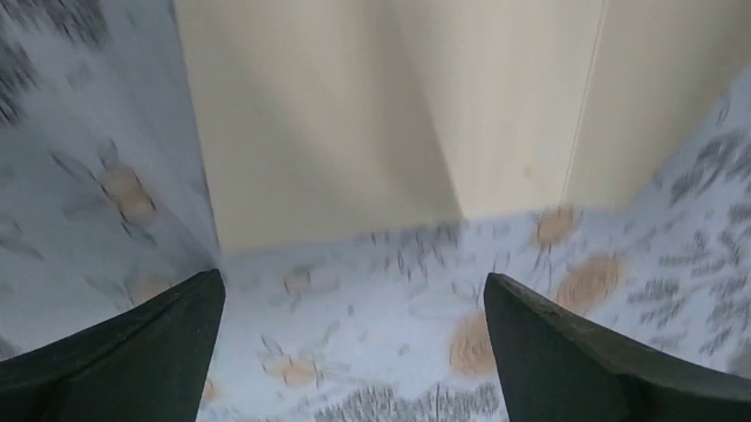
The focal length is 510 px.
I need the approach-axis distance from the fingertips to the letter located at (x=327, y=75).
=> Roughly 0.028 m.
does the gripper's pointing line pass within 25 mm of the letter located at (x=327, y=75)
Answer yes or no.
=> No.
